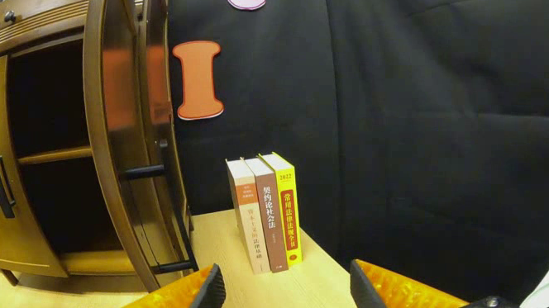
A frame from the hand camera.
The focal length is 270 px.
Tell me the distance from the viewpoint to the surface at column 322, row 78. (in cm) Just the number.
107.2

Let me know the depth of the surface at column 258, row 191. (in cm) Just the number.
51.1

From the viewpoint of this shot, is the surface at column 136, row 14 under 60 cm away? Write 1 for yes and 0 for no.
1

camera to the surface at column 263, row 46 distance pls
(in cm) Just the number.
98.7

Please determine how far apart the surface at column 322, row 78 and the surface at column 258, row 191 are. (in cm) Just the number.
75.5

